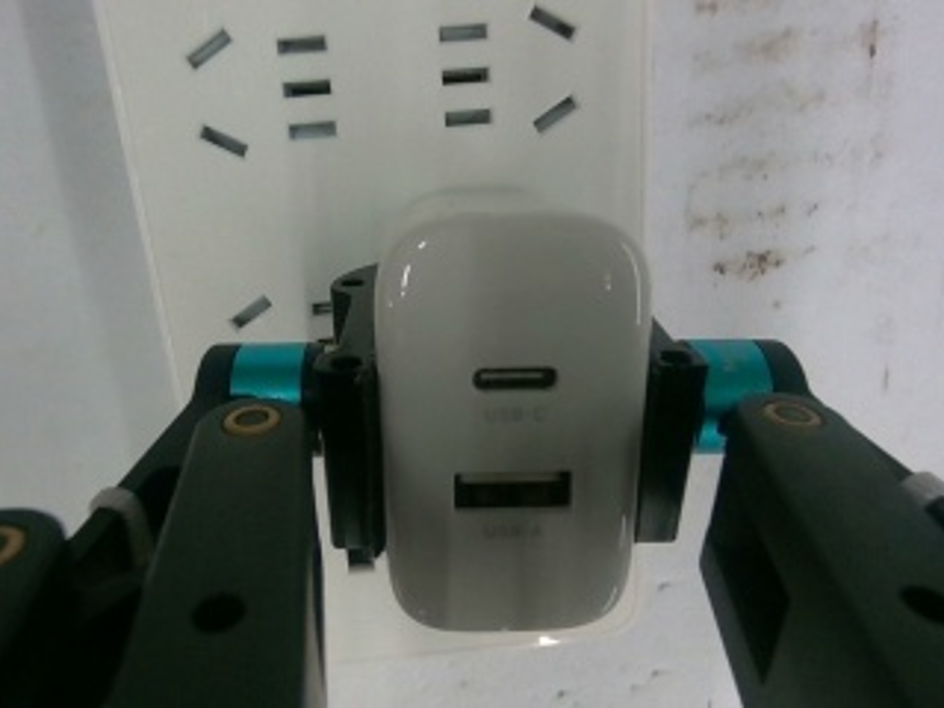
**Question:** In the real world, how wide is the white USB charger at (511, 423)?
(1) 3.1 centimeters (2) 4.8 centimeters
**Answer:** 1

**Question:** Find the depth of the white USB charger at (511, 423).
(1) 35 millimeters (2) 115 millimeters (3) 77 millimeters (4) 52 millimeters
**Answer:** 3

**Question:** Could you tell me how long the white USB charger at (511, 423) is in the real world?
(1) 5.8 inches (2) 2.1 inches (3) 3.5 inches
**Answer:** 2

